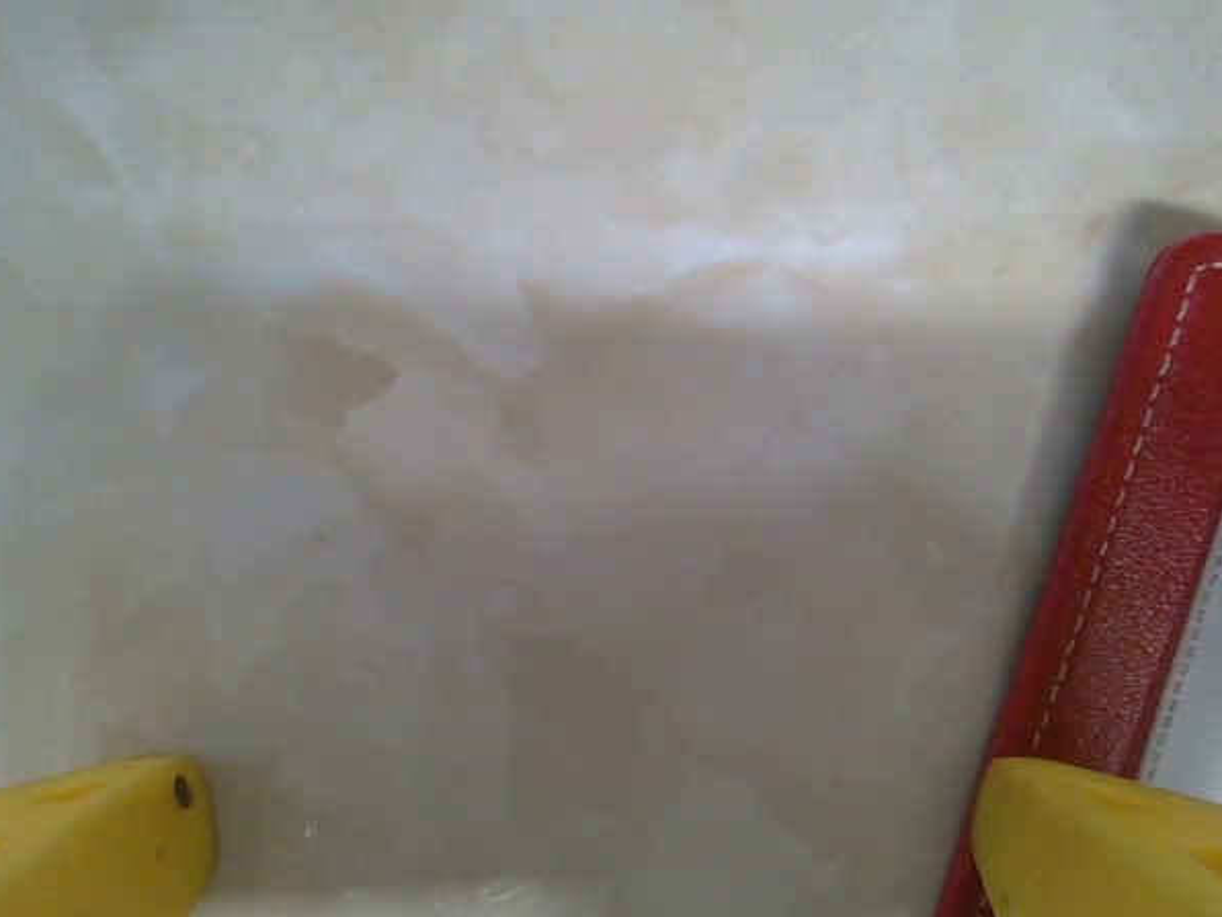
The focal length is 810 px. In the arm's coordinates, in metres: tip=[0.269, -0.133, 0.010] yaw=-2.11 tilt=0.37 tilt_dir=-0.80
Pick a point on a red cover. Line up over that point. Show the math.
Red cover: pixel (1175, 425)
Spot straight below the gripper: (590, 785)
Error right in the picture: about 0.063 m
Error up in the picture: about 0.043 m
Picture right, in the arm's axes = (cos(yaw), sin(yaw)) = (cos(-2.11), sin(-2.11)) = (-0.513, -0.858)
Picture up, in the arm's axes = (-sin(yaw), cos(yaw)) = (0.858, -0.513)
Move = error right * picture right + error up * picture up = 0.063 * (-0.513, -0.858) + 0.043 * (0.858, -0.513) = (0.005, -0.076) m
Goal = tip + move = (0.269, -0.133) + (0.005, -0.076) = (0.274, -0.209) m
Length of the move = sqrt(0.005^2 + (-0.076)^2) = 0.076 m
Lined up already (within 0.02 m)? 0.076 >= 0.02, so no
